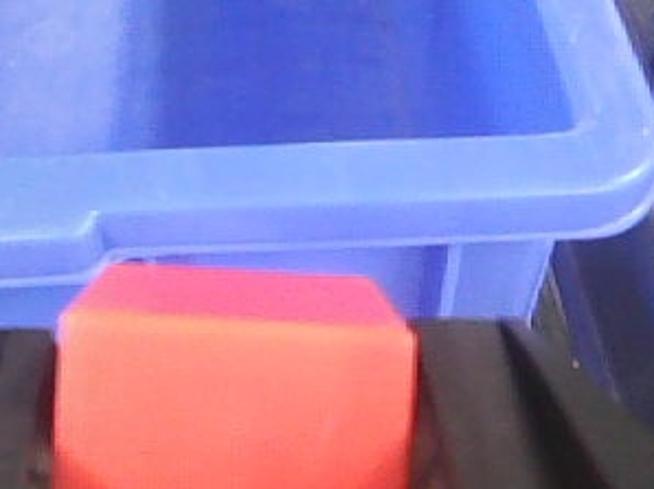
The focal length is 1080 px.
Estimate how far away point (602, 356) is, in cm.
44.6
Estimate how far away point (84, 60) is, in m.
0.495
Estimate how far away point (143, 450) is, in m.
0.097
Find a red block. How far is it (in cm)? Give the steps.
Location: (235, 404)
Endpoints: (56, 464), (404, 476)
Apparent size = √((404 - 56)² + (476 - 464)²) = 348 px
Real size ≈ 3.1 cm
Depth = focal length · real size / apparent size = 1080 · 3.1 / 348 = 9.6 cm
